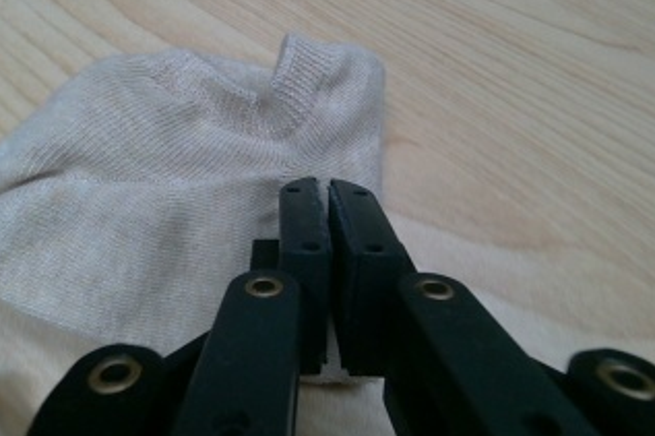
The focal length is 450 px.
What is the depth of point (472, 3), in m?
0.167
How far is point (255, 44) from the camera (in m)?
0.144
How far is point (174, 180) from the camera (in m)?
0.098
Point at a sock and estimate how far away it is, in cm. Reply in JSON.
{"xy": [112, 207], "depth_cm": 9.1}
